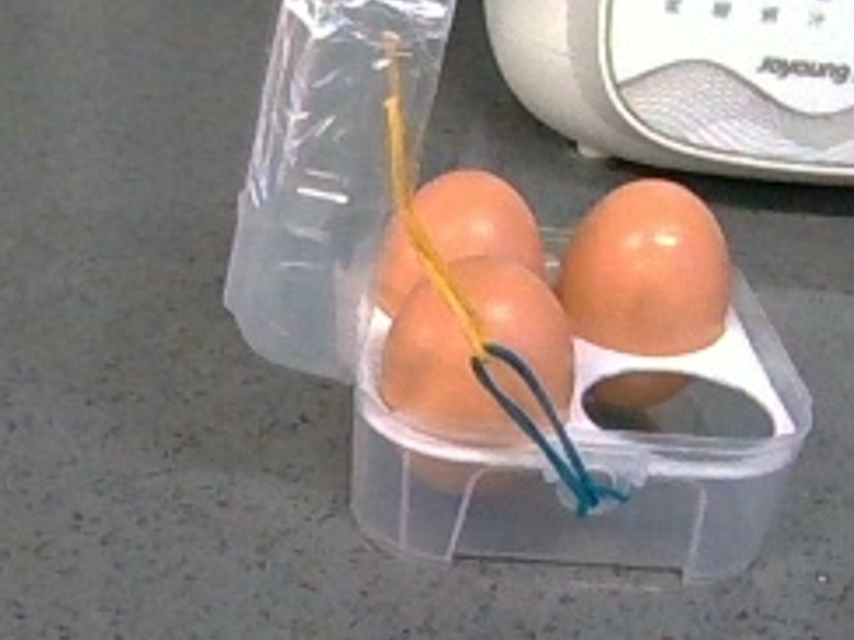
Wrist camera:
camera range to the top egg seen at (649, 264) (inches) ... 13
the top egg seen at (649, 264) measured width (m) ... 0.04
